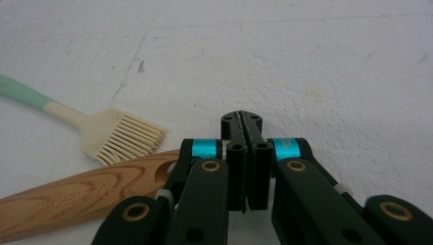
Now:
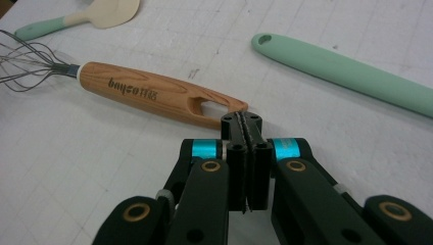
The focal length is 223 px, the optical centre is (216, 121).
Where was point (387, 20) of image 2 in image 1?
[50, 59]
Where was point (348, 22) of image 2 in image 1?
[35, 62]
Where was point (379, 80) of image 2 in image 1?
[19, 93]
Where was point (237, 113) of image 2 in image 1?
on the gripper
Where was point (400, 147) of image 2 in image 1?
[21, 126]
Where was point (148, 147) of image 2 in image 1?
out of view
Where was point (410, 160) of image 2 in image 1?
[21, 132]
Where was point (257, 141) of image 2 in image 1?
on the gripper
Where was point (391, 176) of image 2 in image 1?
[10, 141]
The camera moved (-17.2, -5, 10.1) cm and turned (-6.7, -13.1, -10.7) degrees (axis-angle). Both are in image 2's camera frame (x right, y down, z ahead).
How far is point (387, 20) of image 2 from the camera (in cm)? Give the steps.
Same point in image 1: (50, 59)
Lens distortion: small
Corrected for the turn = (50, 59) rotated by (6.7, 13.1, 10.7) degrees = (128, 16)
Parallax in x = 128 - 387 = -259 px
Pixels from centre = 128 - 216 = -88 px
Depth = (focal length · move right - pixels from centre · move ahead) / parallax = (223 · (-17.2) - (-88) · 10.1) / (-259) = (-3835.6 - (-888.8)) / (-259) = -2946.8 / (-259) = 11.4 cm
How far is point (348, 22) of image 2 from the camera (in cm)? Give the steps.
Same point in image 1: (35, 62)
Lens distortion: small
Corrected for the turn = (35, 62) rotated by (6.7, 13.1, 10.7) degrees = (116, 18)
Parallax in x = 116 - 348 = -232 px
Pixels from centre = 116 - 216 = -100 px
Depth = (focal length · move right - pixels from centre · move ahead) / parallax = (223 · (-17.2) - (-100) · 10.1) / (-232) = (-3835.6 - (-1010)) / (-232) = -2825.6 / (-232) = 12.2 cm
